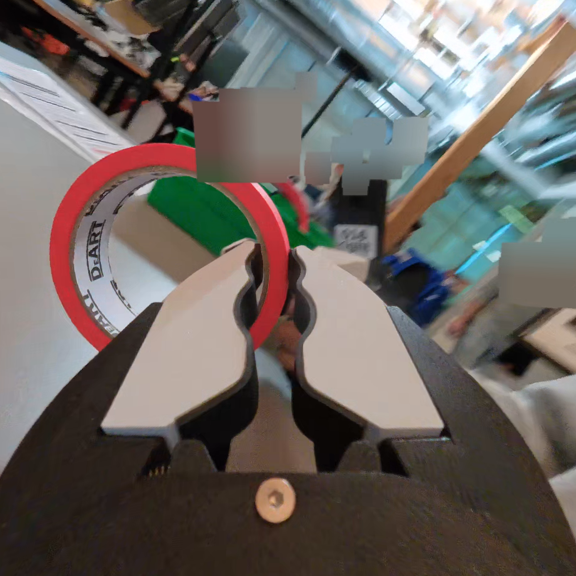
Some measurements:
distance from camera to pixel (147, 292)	27.8 cm.
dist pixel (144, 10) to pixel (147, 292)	102.9 cm.
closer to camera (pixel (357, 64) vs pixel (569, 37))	Pixel (569, 37).
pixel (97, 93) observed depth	269.1 cm.
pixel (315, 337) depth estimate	8.5 cm.
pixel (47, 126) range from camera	40.1 cm.
